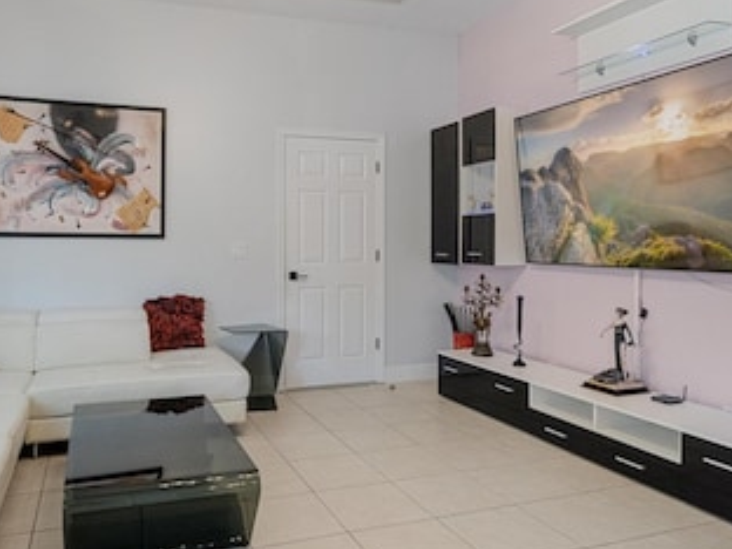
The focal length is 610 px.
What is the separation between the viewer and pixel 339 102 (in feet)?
16.9

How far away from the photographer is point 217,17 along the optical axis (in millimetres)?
4646

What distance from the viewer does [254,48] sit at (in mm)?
4789

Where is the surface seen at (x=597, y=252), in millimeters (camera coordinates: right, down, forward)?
(1412, -151, 4035)

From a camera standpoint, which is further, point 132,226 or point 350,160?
point 350,160

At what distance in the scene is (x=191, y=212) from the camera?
4.64 metres

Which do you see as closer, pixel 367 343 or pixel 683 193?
pixel 683 193

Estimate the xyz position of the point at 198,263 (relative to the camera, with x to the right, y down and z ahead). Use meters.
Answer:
(-1.36, -0.09, 4.68)

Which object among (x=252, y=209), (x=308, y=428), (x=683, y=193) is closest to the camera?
(x=683, y=193)

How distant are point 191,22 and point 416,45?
6.56 feet

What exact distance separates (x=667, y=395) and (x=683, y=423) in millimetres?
473

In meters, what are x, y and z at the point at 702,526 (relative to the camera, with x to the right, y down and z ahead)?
(1.46, 1.11, 2.94)

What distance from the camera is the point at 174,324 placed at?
4.34 metres

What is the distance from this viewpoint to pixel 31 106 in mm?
4078

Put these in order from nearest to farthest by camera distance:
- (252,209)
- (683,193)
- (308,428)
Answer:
(683,193), (308,428), (252,209)

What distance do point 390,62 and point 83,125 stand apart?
2.66m

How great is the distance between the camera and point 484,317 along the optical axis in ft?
16.4

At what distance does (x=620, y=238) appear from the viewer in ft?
12.7

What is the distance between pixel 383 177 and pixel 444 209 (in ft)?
1.98

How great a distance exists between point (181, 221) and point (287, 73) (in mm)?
1512

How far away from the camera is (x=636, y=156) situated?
12.2 ft

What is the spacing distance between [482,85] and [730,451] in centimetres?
340

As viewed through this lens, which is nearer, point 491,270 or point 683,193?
point 683,193
